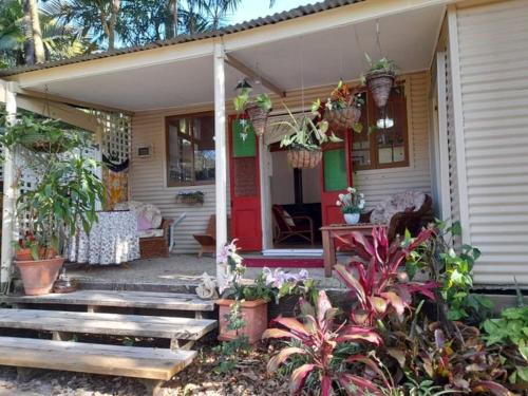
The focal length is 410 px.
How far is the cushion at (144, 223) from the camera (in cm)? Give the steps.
Edge pixels: (141, 215), (141, 231)
True size ≈ 25.0 cm
Size in pixels = 231 - 215 = 16 px
Depth = focal length · true size / size in pixels = 410 · 25.0 / 16 = 640.6 cm
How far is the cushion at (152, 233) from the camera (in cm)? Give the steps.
Edge pixels: (139, 234), (163, 232)
True size ≈ 37.2 cm
Size in pixels = √((163 - 139)² + (234 - 232)²) = 24 px
Depth = focal length · true size / size in pixels = 410 · 37.2 / 24 = 635.5 cm
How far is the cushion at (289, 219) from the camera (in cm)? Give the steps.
Edge pixels: (283, 209), (292, 226)
True size ≈ 34.2 cm
Size in pixels = √((292 - 283)² + (226 - 209)²) = 19 px
Depth = focal length · true size / size in pixels = 410 · 34.2 / 19 = 738.0 cm
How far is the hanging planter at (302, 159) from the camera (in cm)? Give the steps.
Edge pixels: (287, 155), (322, 157)
True size ≈ 33.1 cm
Size in pixels = √((322 - 287)² + (157 - 155)²) = 35 px
Depth = focal length · true size / size in pixels = 410 · 33.1 / 35 = 387.7 cm
